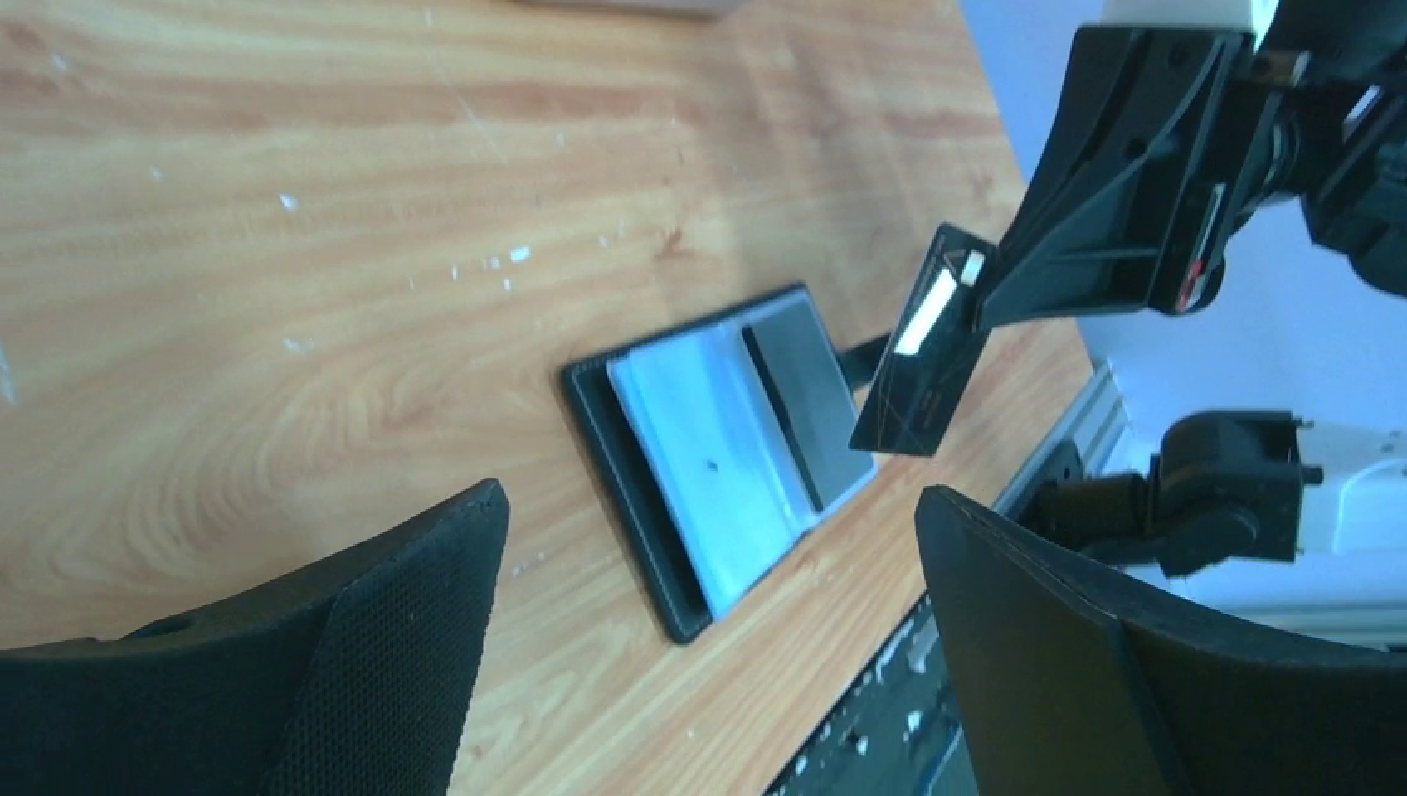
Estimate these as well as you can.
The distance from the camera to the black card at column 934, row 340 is 26.2 cm.
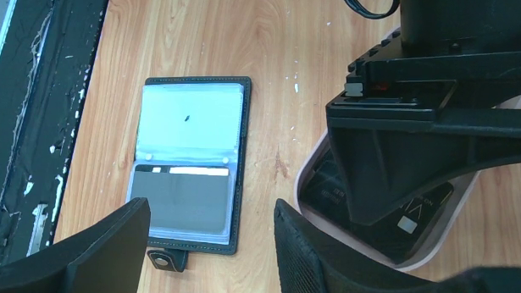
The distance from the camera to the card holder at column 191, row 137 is 32.5 cm.
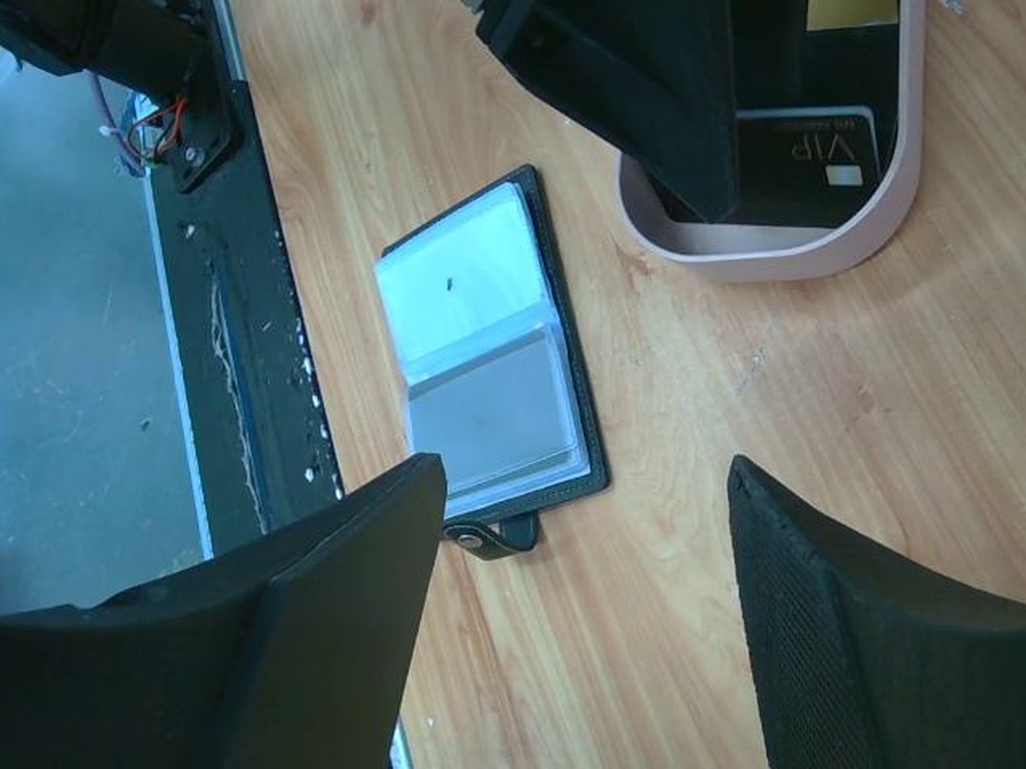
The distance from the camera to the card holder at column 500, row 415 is 31.0 cm.
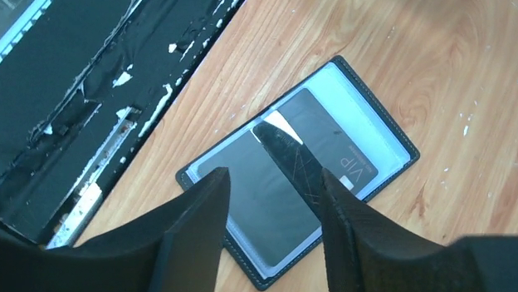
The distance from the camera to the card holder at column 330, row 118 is 27.1 cm.
